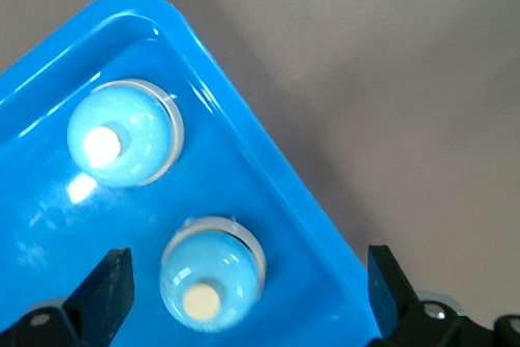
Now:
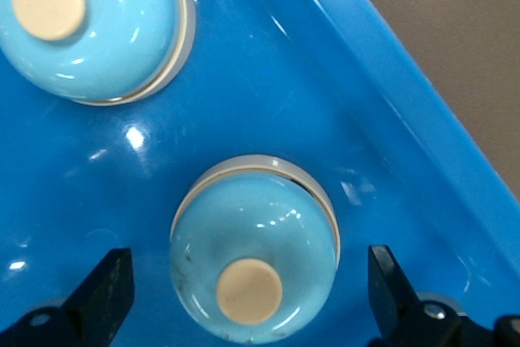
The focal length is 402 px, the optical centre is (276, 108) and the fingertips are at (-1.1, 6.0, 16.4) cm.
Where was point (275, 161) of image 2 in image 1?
[228, 222]
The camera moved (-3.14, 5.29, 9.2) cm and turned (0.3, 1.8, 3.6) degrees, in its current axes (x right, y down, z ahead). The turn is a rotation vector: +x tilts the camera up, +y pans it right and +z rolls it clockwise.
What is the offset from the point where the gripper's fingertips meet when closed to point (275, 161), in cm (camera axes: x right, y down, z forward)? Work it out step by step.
Same point in image 1: (228, 222)
Lens distortion: small
Without the rotation = (228, 222) rotated by (-0.3, -1.8, -3.6) degrees = (222, 228)
Parallax in y = 228 − 161 = 67 px
Pixels from centre = 228 − 108 = 120 px
Depth = (focal length × move down − pixels from centre × move ahead) ÷ parallax = (402 × 5.29 − 120 × 9.2) ÷ 67 = (2126.58 − 1104) ÷ 67 = 1022.58 ÷ 67 = 15.3 cm
Right of the camera = (x − centre x) × depth ÷ focal length = (275 − 276) × 15.3 ÷ 402 = 0.0 cm
Down from the camera = (y − centre y) × depth ÷ focal length = (161 − 108) × 15.3 ÷ 402 = 2.0 cm
Offset = (right, down, depth) − fingertips = (0.0, 2.0, 15.3) − (-1.1, 6.0, 16.4) = (1.1, -4.0, -1.1) cm
If I closed now, would that point be between the fingertips? no
